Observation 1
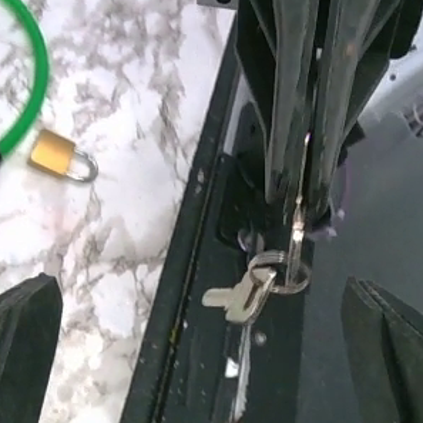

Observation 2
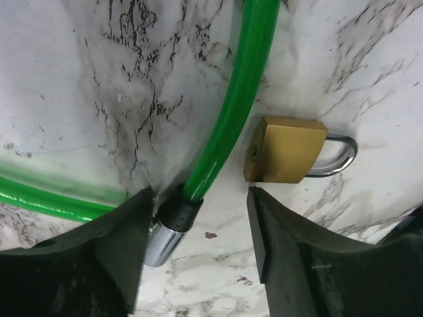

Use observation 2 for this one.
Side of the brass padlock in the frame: right.
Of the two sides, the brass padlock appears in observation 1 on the left.
